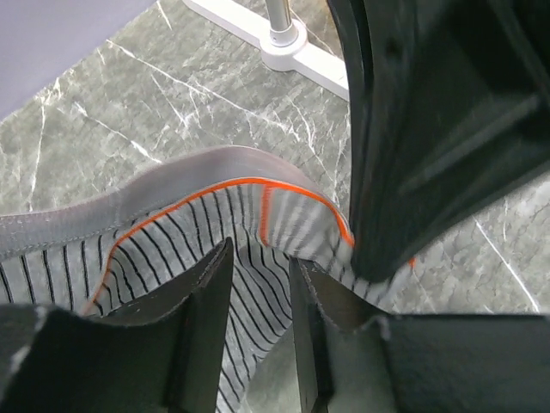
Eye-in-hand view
Distance of the spot at pixel (491, 56) from the lens? -> ~9.0 cm
Distance of the spot at pixel (377, 29) from the lens? -> ~9.3 cm
Distance of the spot at pixel (174, 119) from the lens? -> ~40.3 cm
Distance of the spot at pixel (394, 228) from the lens? -> ~11.6 cm
